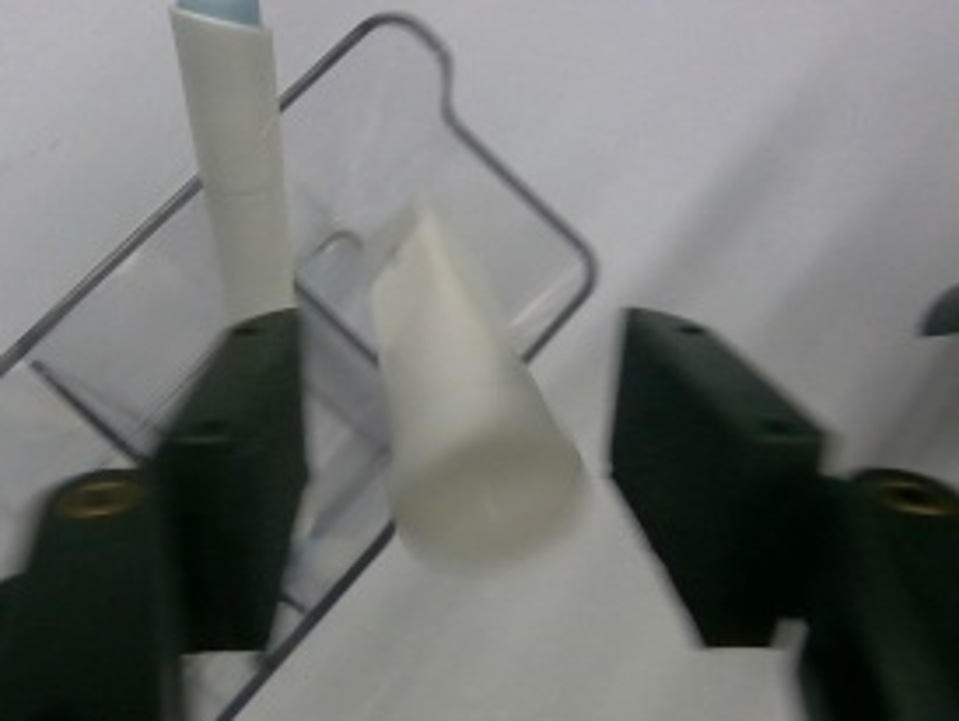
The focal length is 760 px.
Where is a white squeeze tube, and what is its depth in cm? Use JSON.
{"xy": [225, 54], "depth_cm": 9.4}
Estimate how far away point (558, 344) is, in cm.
23.7
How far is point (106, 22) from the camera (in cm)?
22.5
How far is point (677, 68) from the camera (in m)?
0.255
